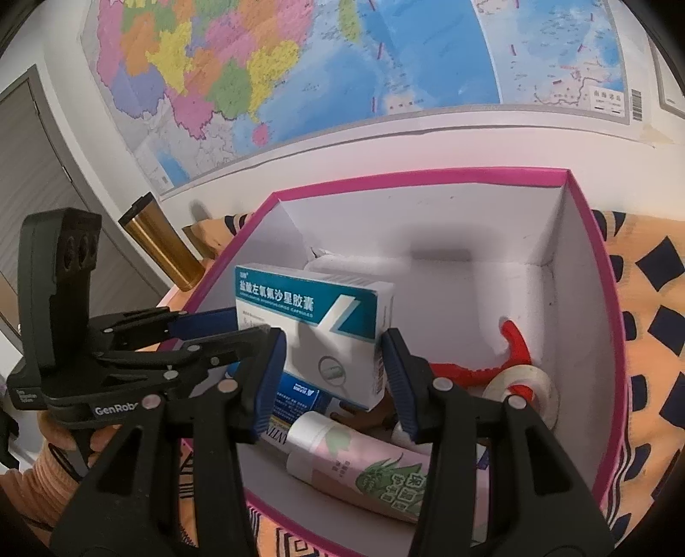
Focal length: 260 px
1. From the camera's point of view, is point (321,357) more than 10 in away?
No.
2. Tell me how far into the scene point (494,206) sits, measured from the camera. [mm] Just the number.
178
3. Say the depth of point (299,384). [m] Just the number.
0.197
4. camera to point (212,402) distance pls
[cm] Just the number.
6.6
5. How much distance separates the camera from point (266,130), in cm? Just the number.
28.8
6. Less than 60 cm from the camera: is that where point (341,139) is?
Yes.
